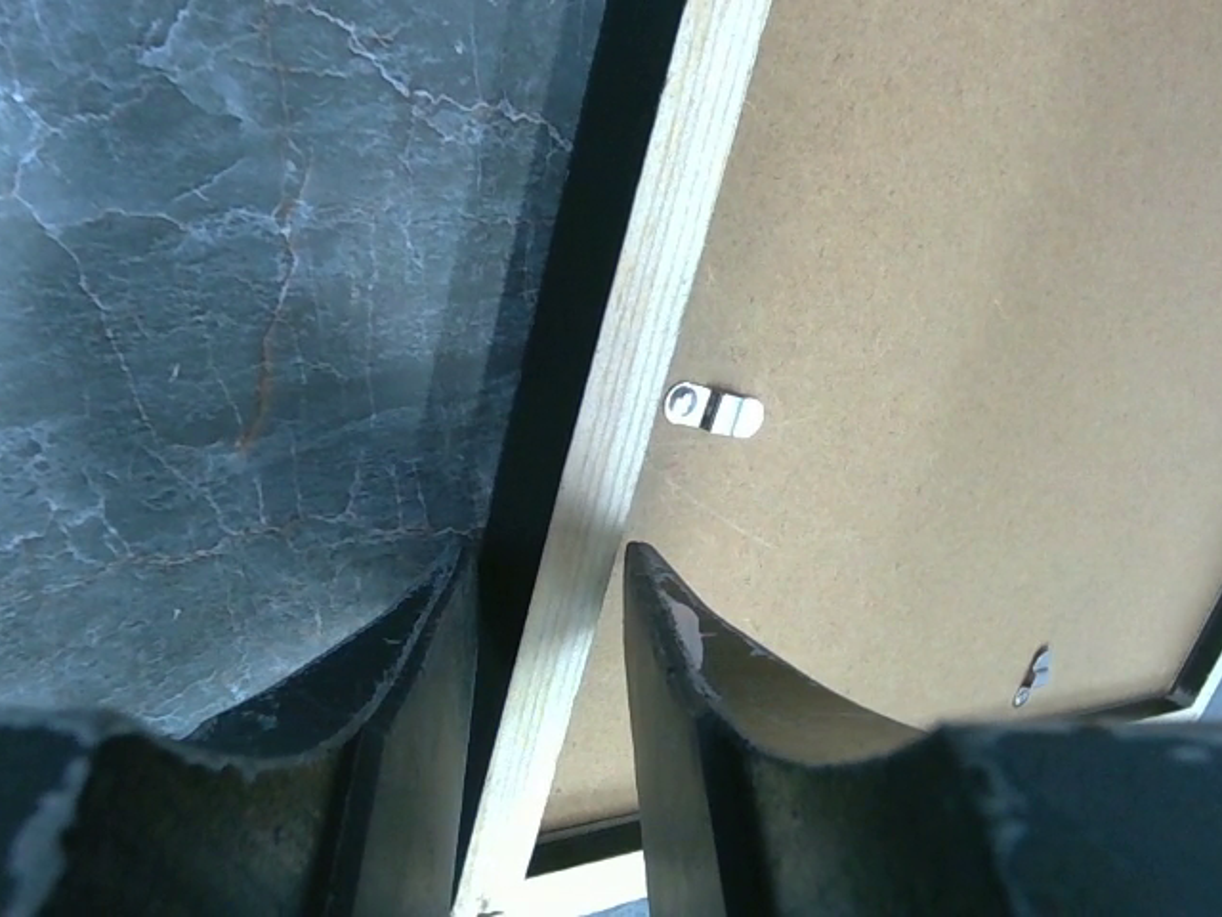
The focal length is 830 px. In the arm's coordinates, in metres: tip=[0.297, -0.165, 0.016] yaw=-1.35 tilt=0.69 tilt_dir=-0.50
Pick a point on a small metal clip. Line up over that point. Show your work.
Small metal clip: pixel (697, 409)
Where the gripper would land: (546, 564)
Offset right in the image: about 0.031 m
Offset up in the image: about 0.025 m
Image right, in the arm's axes = (cos(yaw), sin(yaw)) = (cos(-1.35), sin(-1.35)) = (0.219, -0.976)
Image up, in the arm's axes = (-sin(yaw), cos(yaw)) = (0.976, 0.219)
Move = offset right * image right + offset up * image up = 0.031 * (0.219, -0.976) + 0.025 * (0.976, 0.219) = (0.031, -0.025) m
Goal = tip + move = (0.297, -0.165) + (0.031, -0.025) = (0.328, -0.190) m
Length of the move = sqrt(0.031^2 + (-0.025)^2) = 0.040 m
Already lined up (within 0.02 m)? 0.040 >= 0.02, so no
